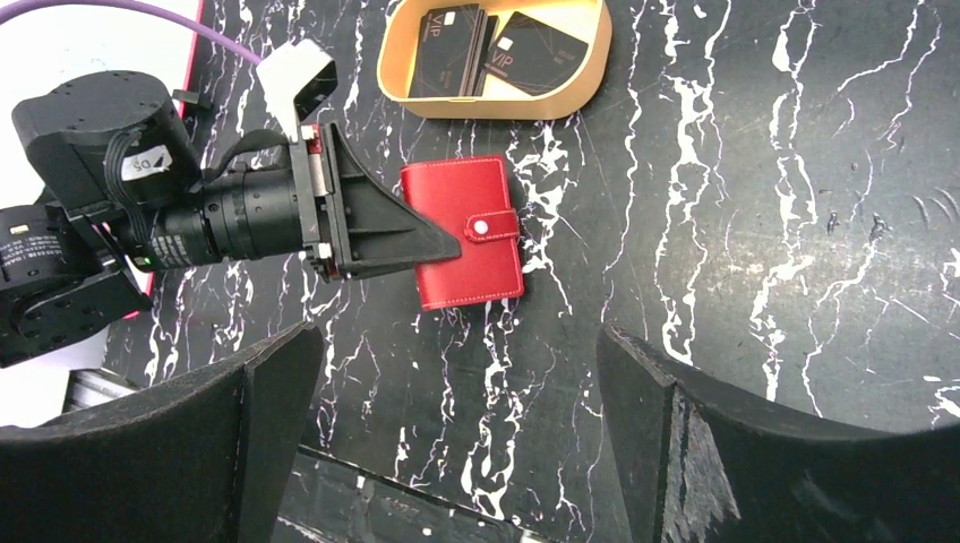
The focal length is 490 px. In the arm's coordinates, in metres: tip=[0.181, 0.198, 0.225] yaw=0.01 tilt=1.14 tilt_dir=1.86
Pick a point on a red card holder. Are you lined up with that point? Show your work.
Red card holder: at (454, 189)
Where the gripper would land if it went straight down: (628, 351)
Offset right in the picture ≈ -0.102 m
Offset up in the picture ≈ 0.115 m
Picture right, in the arm's axes = (cos(yaw), sin(yaw)) = (cos(0.01), sin(0.01)) = (1.000, 0.010)
Picture up, in the arm's axes = (-sin(yaw), cos(yaw)) = (-0.010, 1.000)
Move = offset right · picture right + offset up · picture up = -0.102 · (1.000, 0.010) + 0.115 · (-0.010, 1.000) = (-0.103, 0.114) m
Target = tip + move = (0.181, 0.198) + (-0.103, 0.114) = (0.078, 0.312) m
Length of the move = √((-0.103)² + 0.114²) = 0.154 m
Lined up (within 0.02 m)? 0.154 ≥ 0.02, so no
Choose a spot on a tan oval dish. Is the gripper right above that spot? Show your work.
Tan oval dish: at (495, 106)
Where the gripper would land if it went straight down: (628, 351)
Offset right in the picture ≈ -0.079 m
Offset up in the picture ≈ 0.184 m
Picture right, in the arm's axes = (cos(yaw), sin(yaw)) = (cos(0.01), sin(0.01)) = (1.000, 0.010)
Picture up, in the arm's axes = (-sin(yaw), cos(yaw)) = (-0.010, 1.000)
Move = offset right · picture right + offset up · picture up = -0.079 · (1.000, 0.010) + 0.184 · (-0.010, 1.000) = (-0.081, 0.183) m
Target = tip + move = (0.181, 0.198) + (-0.081, 0.183) = (0.100, 0.381) m
Length of the move = √((-0.081)² + 0.183²) = 0.200 m
Lined up (within 0.02 m)? 0.200 ≥ 0.02, so no
